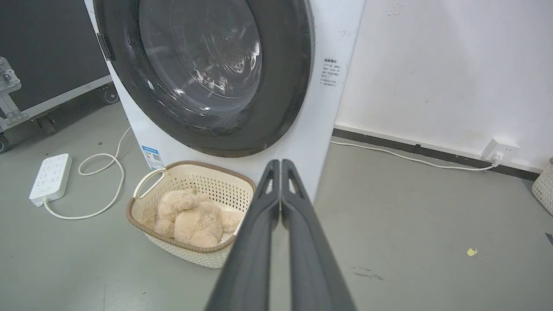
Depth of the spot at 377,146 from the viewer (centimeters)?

102.1 centimeters from the camera.

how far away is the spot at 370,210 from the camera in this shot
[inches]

Maybe 29.0 inches.

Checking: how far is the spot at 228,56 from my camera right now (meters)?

0.479 meters.

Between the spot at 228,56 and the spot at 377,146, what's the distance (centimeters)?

The distance is about 82.9 centimeters.

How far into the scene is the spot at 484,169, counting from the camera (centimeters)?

88.7 centimeters, roughly.

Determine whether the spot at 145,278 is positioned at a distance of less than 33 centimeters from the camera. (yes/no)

No

